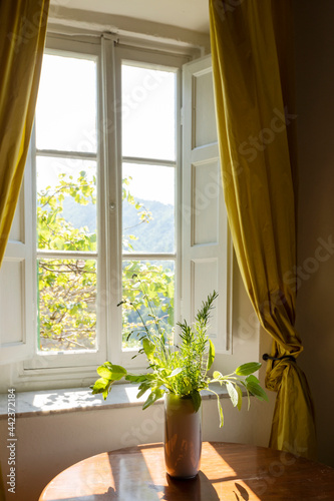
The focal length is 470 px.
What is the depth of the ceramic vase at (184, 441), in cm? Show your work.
Edges: (182, 397), (182, 478)
Physical span ~ 25.2 cm
Span in pixels = 478 - 397 = 81 px
Depth = focal length * physical span / span in pixels = 470 * 25.2 / 81 = 146.2 cm
